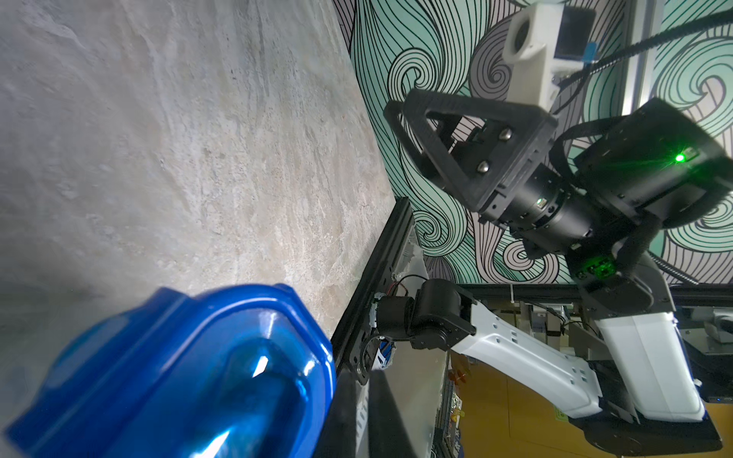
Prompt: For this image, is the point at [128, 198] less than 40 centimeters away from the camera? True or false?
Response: True

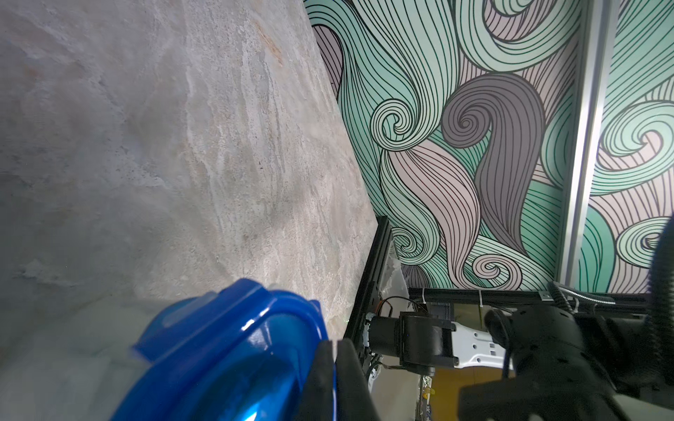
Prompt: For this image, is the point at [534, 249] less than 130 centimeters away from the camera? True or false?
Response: True

